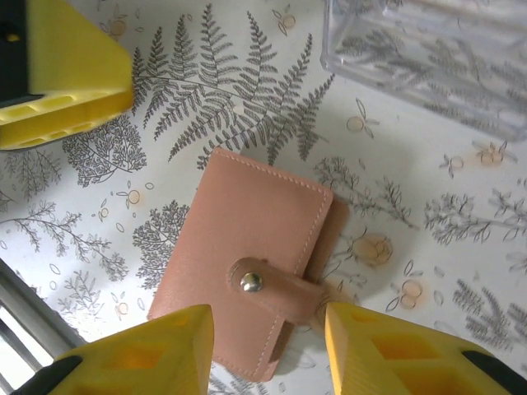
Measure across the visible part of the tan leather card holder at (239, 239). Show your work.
Physical size ≈ 10.2 cm
Opposite edges: (215, 361), (288, 175)
Size in the image = √((288 − 215)² + (361 − 175)²) = 200 px
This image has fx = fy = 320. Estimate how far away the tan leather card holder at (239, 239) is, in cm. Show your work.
Depth = focal length × physical size / size in the image = 320 × 10.2 / 200 = 16.3 cm
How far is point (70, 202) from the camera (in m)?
0.227
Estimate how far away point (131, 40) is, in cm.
22.1
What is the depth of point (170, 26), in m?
0.212
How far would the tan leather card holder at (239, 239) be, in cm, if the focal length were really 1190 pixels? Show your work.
Depth = focal length × physical size / size in the image = 1190 × 10.2 / 200 = 60.7 cm
